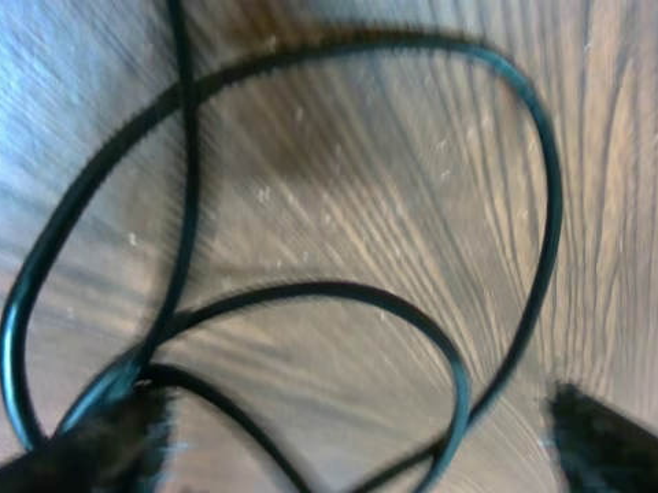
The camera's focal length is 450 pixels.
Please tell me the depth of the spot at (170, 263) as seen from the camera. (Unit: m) It's 0.153 m away.
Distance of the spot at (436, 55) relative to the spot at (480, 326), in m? approx 0.158 m
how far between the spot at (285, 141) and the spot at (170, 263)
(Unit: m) About 0.059 m.
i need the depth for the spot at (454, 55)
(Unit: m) Roughly 0.119 m.
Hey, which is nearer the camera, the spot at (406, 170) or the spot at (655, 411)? The spot at (406, 170), it seems.
